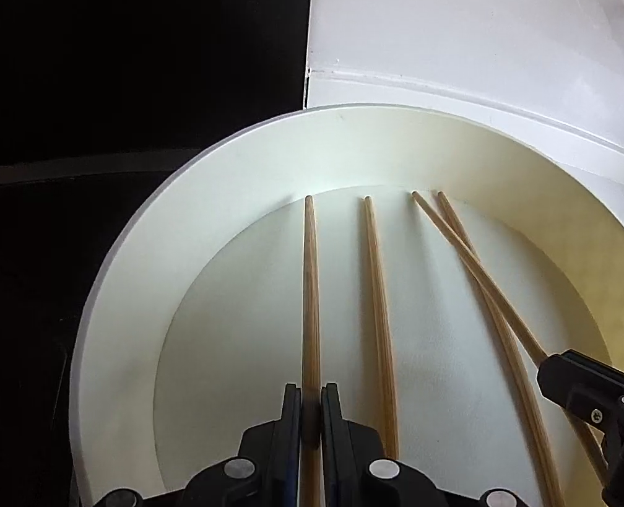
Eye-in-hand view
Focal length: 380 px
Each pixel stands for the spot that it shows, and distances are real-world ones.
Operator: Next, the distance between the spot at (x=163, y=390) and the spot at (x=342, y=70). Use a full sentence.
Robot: The distance from the spot at (x=163, y=390) to the spot at (x=342, y=70) is 287 millimetres.
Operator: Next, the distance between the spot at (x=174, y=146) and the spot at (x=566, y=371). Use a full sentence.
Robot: The distance from the spot at (x=174, y=146) to the spot at (x=566, y=371) is 284 millimetres.
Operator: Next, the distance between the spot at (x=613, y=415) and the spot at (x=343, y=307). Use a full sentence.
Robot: The distance from the spot at (x=613, y=415) to the spot at (x=343, y=307) is 134 millimetres.
